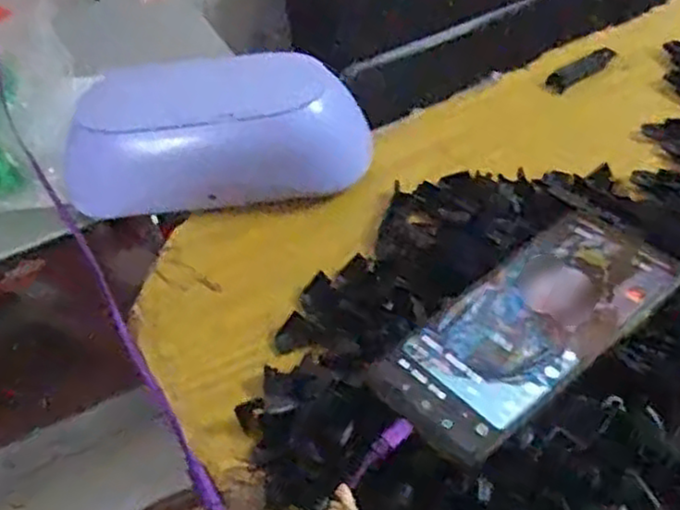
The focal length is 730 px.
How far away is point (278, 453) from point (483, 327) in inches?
4.87

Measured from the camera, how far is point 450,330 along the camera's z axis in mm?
377

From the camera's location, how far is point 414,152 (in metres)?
0.52

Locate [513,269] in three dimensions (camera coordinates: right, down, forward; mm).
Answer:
(96, 8, 400)

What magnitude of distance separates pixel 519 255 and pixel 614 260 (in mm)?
51

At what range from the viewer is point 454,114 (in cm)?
54.6

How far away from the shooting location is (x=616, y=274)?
1.253 feet

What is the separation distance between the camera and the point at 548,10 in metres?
1.06

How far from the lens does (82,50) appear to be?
33.62 inches

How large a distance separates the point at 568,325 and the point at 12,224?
38.0 centimetres

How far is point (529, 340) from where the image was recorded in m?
0.36

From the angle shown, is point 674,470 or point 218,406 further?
point 218,406

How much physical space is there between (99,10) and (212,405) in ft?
2.00

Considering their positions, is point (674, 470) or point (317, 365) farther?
point (317, 365)

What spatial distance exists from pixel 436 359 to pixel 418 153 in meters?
0.20

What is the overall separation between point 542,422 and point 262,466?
14.1 cm

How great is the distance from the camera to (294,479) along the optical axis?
0.36 meters

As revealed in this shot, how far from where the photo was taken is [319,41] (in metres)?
0.96

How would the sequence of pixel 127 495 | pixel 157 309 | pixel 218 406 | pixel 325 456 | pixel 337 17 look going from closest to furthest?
pixel 325 456, pixel 218 406, pixel 157 309, pixel 127 495, pixel 337 17

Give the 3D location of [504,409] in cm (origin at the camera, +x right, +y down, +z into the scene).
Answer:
(7.7, 7.3, 33.7)

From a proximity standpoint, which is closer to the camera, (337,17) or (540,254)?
(540,254)

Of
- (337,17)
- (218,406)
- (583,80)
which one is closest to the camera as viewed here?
(218,406)

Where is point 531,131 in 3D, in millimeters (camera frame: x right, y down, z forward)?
(140, -90, 529)
